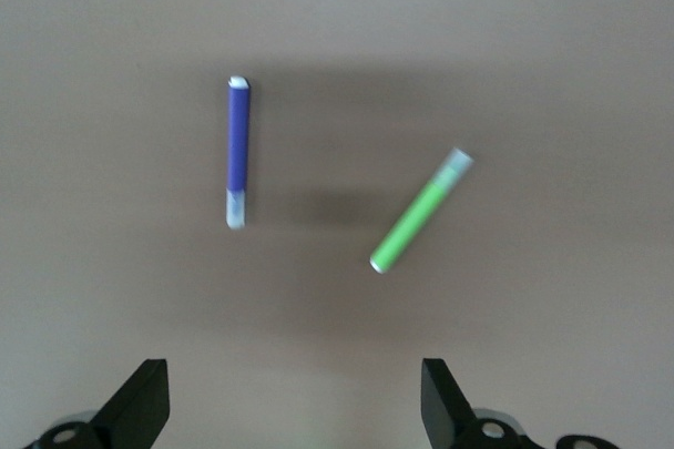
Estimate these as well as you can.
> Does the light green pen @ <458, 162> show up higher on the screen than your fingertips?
Yep
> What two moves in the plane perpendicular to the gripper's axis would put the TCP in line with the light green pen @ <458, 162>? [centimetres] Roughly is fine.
12 centimetres right / 8 centimetres up
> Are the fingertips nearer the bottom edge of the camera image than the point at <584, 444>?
Nope
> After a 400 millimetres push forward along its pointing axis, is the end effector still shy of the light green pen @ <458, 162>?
Nope
